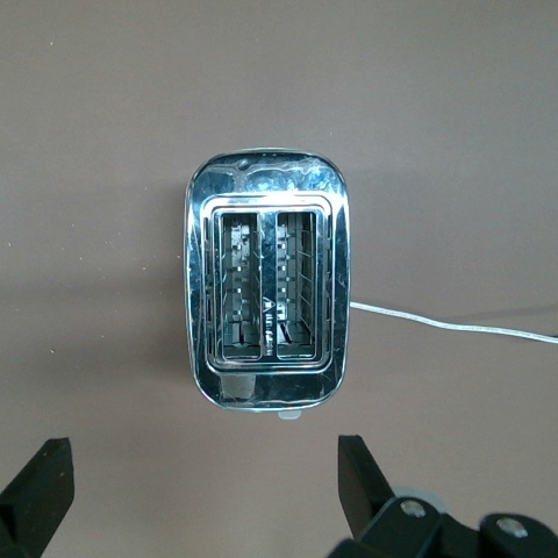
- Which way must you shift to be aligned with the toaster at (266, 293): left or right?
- right
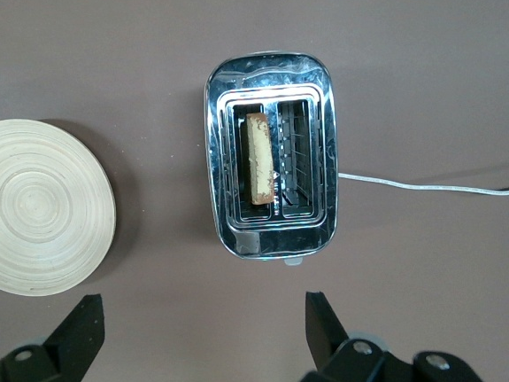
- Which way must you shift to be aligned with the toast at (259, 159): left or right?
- right
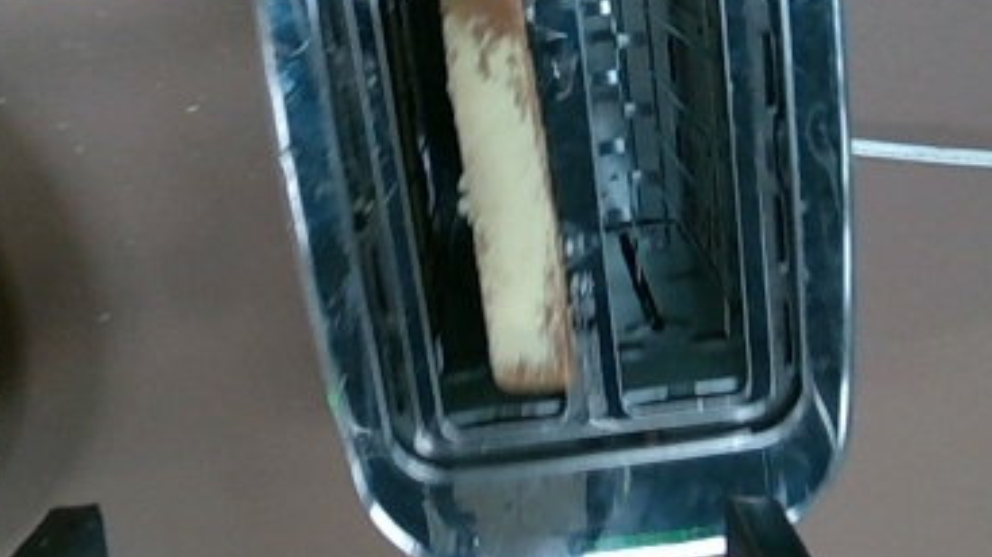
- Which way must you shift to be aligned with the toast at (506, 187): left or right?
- right
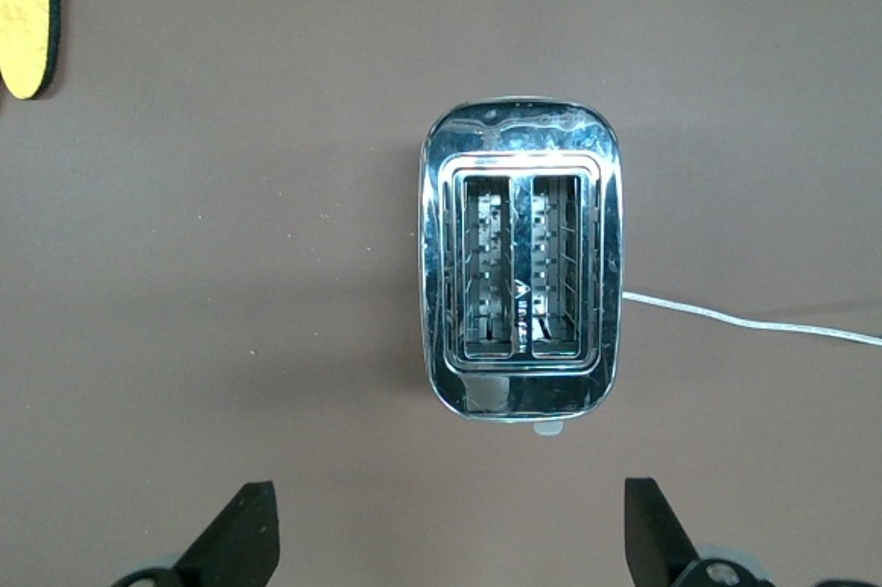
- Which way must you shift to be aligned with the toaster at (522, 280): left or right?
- right
